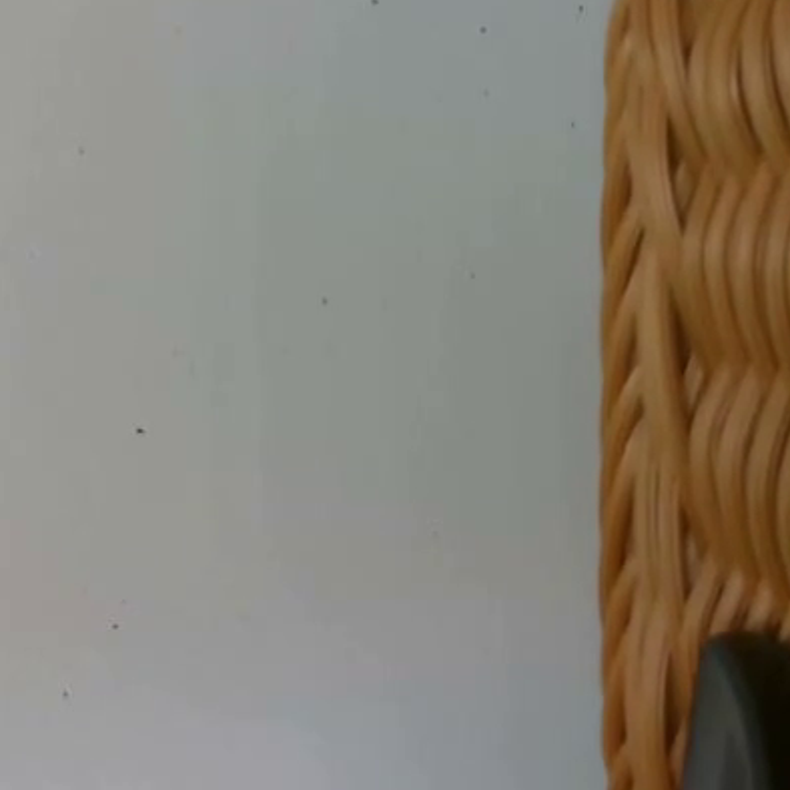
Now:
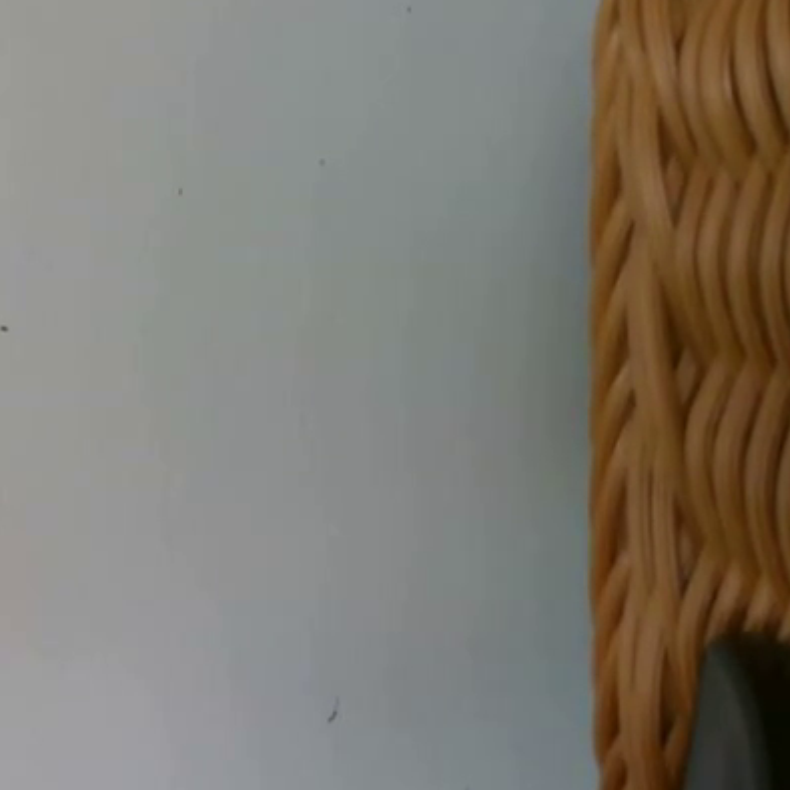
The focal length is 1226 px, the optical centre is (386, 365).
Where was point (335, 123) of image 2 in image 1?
[482, 244]
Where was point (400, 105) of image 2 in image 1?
[551, 227]
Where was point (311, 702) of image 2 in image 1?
out of view
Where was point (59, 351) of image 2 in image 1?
[184, 463]
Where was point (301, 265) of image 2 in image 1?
[438, 386]
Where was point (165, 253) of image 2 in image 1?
[298, 369]
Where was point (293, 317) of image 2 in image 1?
[426, 439]
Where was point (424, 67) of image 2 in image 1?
[579, 189]
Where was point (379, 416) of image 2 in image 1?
[513, 546]
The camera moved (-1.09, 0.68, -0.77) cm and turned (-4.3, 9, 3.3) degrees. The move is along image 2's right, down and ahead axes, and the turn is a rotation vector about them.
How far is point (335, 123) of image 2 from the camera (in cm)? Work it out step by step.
Match in image 1: (482, 244)
Lens distortion: small
With the camera's turn undone = (482, 244) rotated by (4.3, -9, -3.3) degrees = (279, 150)
Disparity in x = 279 - 335 = -56 px
Pixels from centre = 279 - 386 = -107 px
Depth = (focal length × move right - pixels from centre × move ahead) / disparity = (1226 × (-1.09) - (-107) × (-0.77)) / (-56) = (-1336.34 - 82.39) / (-56) = -1418.73 / (-56) = 25.3 cm
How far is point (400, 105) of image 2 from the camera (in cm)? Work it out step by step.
Match in image 1: (551, 227)
Lens distortion: small
With the camera's turn undone = (551, 227) rotated by (4.3, -9, -3.3) degrees = (347, 130)
Disparity in x = 347 - 400 = -53 px
Pixels from centre = 347 - 386 = -39 px
Depth = (focal length × move right - pixels from centre × move ahead) / disparity = (1226 × (-1.09) - (-39) × (-0.77)) / (-53) = (-1336.34 - 30.03) / (-53) = -1366.37 / (-53) = 25.8 cm
